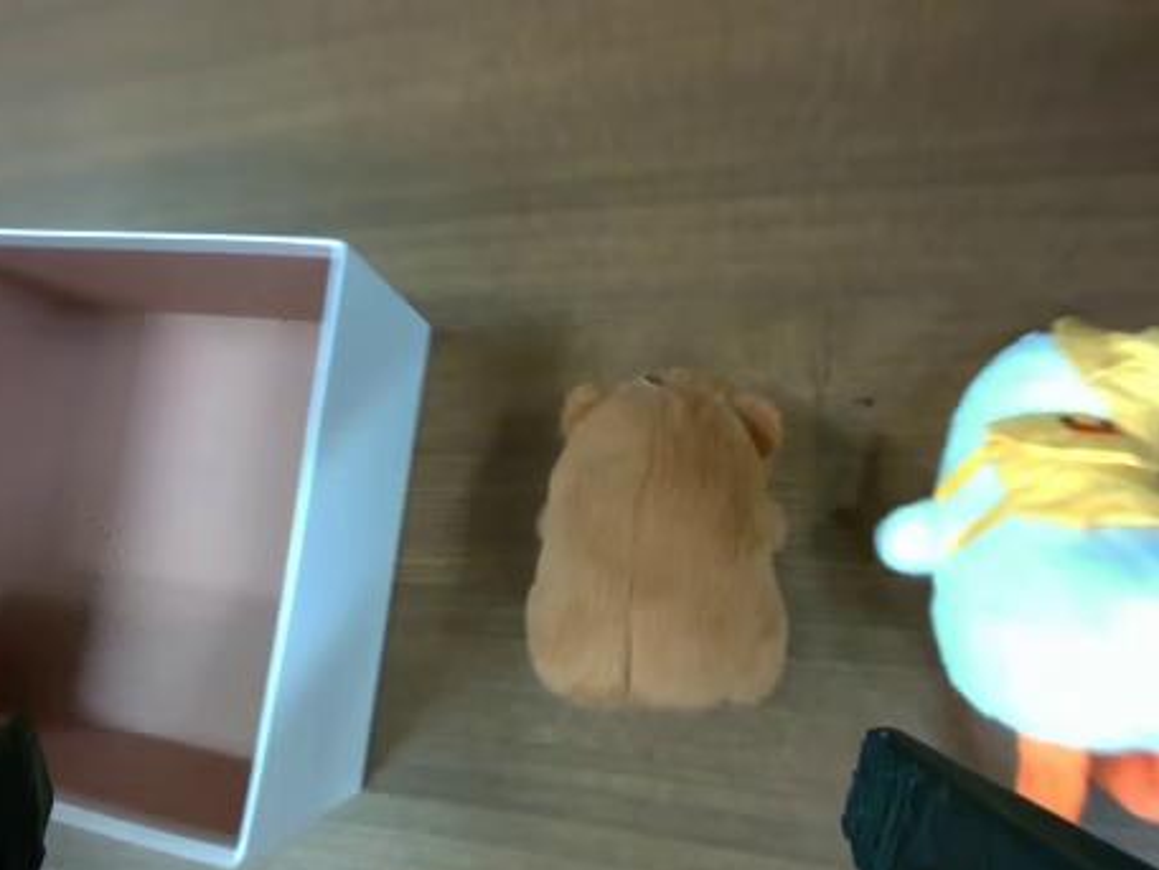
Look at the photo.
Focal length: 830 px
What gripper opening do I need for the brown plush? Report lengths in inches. ~2.9 in
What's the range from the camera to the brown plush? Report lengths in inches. ~8.9 in
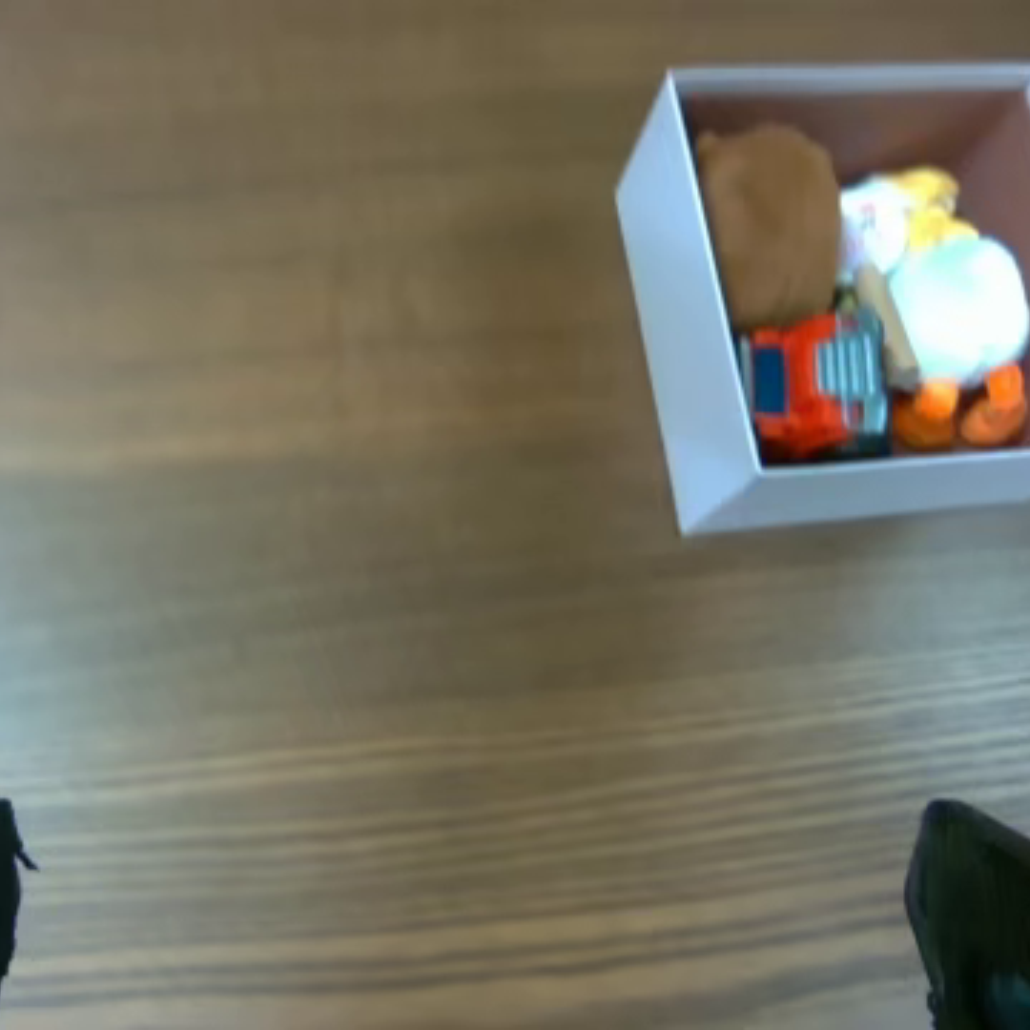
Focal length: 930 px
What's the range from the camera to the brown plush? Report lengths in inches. ~15.9 in
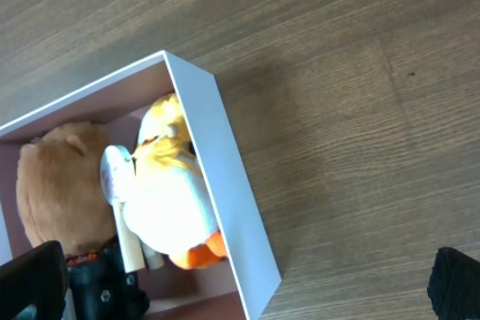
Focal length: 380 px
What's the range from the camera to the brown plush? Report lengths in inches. ~11.2 in
